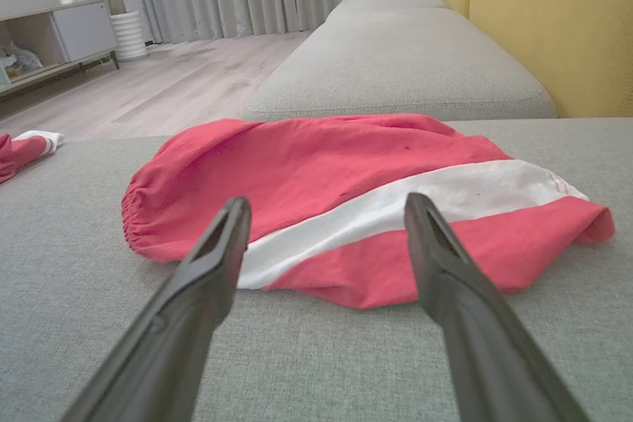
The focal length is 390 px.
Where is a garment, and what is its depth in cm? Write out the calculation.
Pixel: (326, 173)
Edge pixels: (123, 219), (596, 204)
Size in pixels = √((596 - 123)² + (219 - 204)²) = 473 px
True size ≈ 29.7 cm
Depth = focal length × true size / size in pixels = 390 × 29.7 / 473 = 24.5 cm
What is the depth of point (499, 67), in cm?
71.7
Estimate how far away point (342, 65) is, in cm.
78.4
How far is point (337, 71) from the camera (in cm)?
76.2
